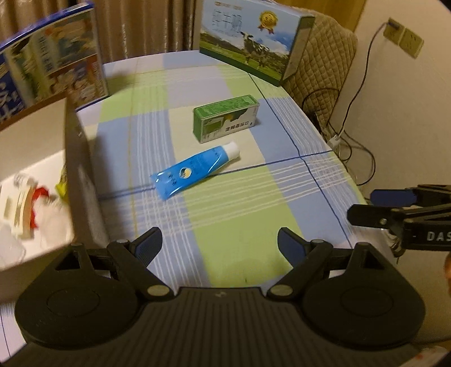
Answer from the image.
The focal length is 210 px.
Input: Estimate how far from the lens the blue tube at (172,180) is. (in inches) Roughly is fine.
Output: 12 in
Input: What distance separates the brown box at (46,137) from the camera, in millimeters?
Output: 264 mm
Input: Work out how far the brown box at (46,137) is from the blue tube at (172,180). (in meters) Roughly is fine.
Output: 0.25 m
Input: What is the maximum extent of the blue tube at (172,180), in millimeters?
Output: 139 mm
